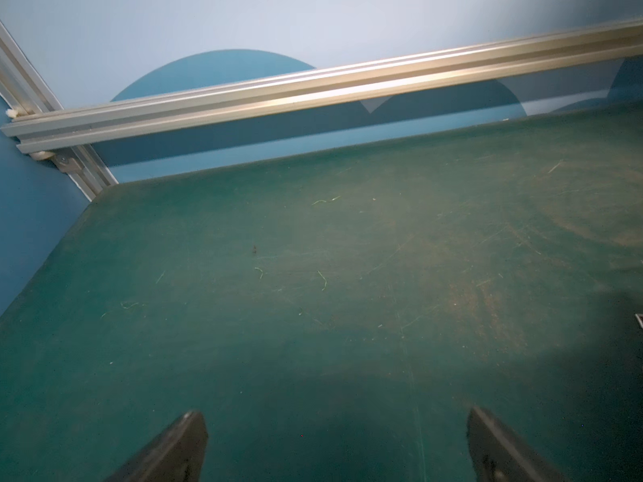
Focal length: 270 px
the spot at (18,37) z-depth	32.4 centimetres.
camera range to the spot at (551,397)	14.4 centimetres.
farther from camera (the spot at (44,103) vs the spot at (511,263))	The spot at (44,103).
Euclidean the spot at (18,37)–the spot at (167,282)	31.3 centimetres.
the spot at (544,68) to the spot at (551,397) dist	33.7 centimetres.
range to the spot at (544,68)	30.4 centimetres.
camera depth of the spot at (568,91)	37.1 centimetres.
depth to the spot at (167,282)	25.3 centimetres.
